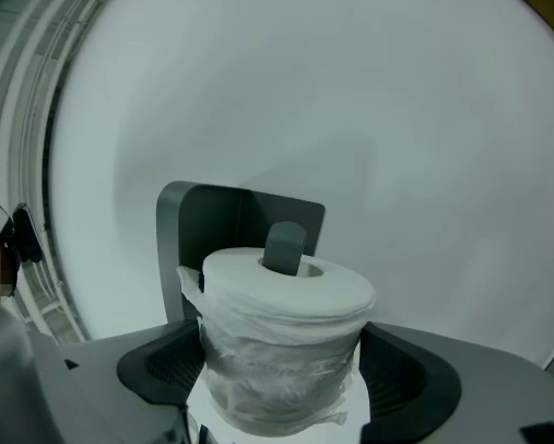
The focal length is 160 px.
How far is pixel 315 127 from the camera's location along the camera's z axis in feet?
0.47

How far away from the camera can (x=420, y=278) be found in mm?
131

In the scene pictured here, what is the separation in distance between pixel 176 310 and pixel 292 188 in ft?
0.46

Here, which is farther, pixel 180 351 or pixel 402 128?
pixel 402 128

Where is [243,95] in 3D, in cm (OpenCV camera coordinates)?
(-3.7, -13.7, 15.7)

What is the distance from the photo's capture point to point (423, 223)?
0.13 metres

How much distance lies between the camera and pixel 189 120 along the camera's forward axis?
17.8 cm

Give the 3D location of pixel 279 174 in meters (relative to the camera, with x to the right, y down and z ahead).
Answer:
(0.002, -0.047, 0.159)

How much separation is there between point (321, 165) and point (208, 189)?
0.10 meters

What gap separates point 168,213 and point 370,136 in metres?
0.17

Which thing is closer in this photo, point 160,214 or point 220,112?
point 160,214

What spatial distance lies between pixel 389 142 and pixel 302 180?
0.09 meters

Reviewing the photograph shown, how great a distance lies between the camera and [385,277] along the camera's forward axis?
142 mm

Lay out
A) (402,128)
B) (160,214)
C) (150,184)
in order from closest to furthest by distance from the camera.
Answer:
(160,214) < (402,128) < (150,184)

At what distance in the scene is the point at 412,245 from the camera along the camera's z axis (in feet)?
0.43

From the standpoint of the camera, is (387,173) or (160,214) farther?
(387,173)

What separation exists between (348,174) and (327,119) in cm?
5.5

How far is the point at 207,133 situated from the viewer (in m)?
0.17

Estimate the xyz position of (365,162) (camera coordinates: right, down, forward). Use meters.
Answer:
(0.079, -0.056, 0.136)

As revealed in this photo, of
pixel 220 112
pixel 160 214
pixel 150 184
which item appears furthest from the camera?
pixel 150 184

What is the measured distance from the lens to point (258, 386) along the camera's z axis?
5.1 cm

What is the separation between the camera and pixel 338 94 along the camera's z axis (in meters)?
0.13

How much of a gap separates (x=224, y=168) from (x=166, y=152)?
99mm
